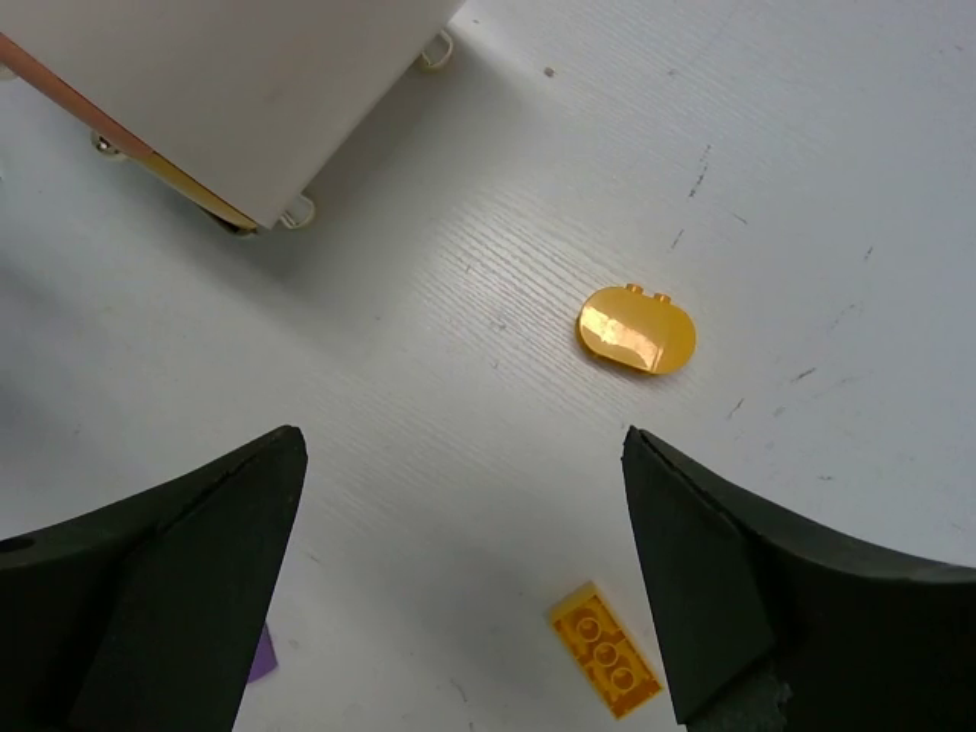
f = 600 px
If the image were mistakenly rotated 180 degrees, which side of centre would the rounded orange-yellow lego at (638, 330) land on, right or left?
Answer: Left
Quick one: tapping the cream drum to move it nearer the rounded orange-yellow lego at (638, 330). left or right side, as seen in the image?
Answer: Left
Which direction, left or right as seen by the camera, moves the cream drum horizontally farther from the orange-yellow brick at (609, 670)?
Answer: Left
